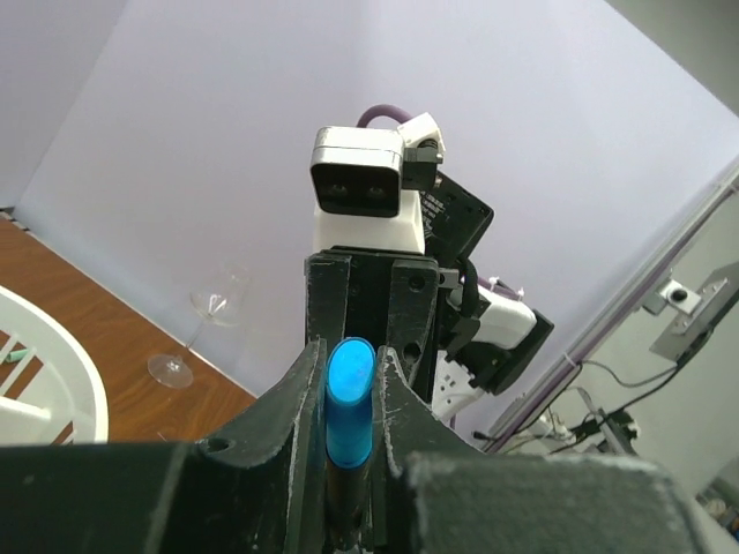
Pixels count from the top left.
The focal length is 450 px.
Q1. Please report the distance between the lens and the spot at pixel (688, 118). Roughly is fine. Reply in plain English.
A1. The depth of the spot at pixel (688, 118) is 761 mm.

Q2. Tell me how far into the scene the spot at pixel (215, 359) sits, measured from the camera. Roughly is fine. Reply in plain English.
A2. The camera depth at the spot at pixel (215, 359) is 919 mm.

Q3. i need the depth for the spot at pixel (118, 146)
Roughly is fine. Reply in plain English.
A3. The distance from the camera to the spot at pixel (118, 146) is 848 mm.

